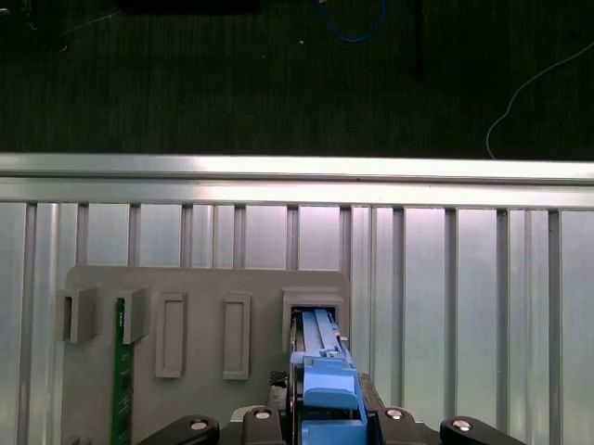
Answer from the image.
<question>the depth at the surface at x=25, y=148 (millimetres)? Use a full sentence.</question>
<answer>The range from the camera to the surface at x=25, y=148 is 1100 millimetres.</answer>
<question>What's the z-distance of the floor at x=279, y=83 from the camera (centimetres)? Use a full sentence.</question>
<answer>From the lens, the floor at x=279, y=83 is about 110.3 centimetres away.</answer>
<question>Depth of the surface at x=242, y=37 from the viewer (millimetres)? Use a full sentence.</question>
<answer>Relative to the camera, the surface at x=242, y=37 sits at a depth of 1107 millimetres.</answer>
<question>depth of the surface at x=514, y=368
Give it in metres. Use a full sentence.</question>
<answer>The distance between the lens and the surface at x=514, y=368 is 0.275 metres.</answer>
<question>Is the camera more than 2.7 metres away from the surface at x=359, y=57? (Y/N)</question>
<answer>N</answer>
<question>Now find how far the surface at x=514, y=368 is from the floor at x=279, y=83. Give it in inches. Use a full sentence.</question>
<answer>From the floor at x=279, y=83 to the surface at x=514, y=368 it is 39.9 inches.</answer>
